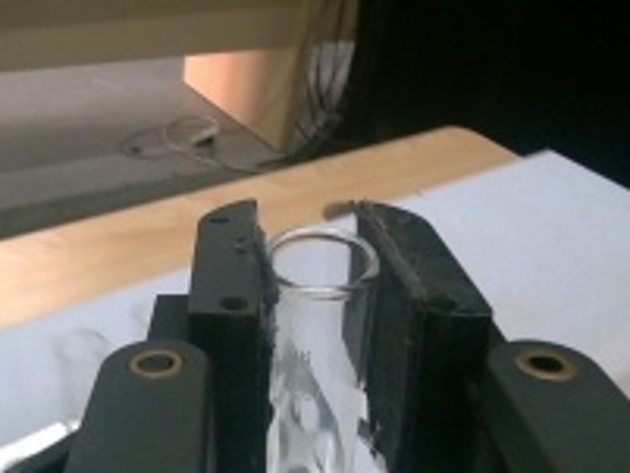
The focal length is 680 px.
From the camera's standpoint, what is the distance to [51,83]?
222.5 cm

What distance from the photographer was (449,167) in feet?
2.16

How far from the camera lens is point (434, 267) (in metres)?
0.09

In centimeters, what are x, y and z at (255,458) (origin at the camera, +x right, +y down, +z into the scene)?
(-0.8, 2.8, 8.4)

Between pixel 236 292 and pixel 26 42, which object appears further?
pixel 26 42

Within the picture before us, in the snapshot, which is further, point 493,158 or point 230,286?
point 493,158

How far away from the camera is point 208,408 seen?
6.6cm

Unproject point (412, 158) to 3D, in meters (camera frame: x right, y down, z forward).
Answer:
(0.089, -0.074, 0.661)

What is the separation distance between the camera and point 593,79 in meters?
1.29

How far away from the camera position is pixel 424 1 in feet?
4.94

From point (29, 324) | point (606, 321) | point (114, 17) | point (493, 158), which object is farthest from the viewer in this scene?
point (114, 17)

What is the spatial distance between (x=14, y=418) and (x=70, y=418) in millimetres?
26

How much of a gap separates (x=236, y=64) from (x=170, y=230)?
1.74m

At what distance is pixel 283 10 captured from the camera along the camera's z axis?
1856mm

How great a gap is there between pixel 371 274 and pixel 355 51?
156.6cm

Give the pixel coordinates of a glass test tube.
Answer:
(305, 393)

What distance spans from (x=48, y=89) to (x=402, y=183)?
188.2cm

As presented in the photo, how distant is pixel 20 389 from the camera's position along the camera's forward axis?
315mm
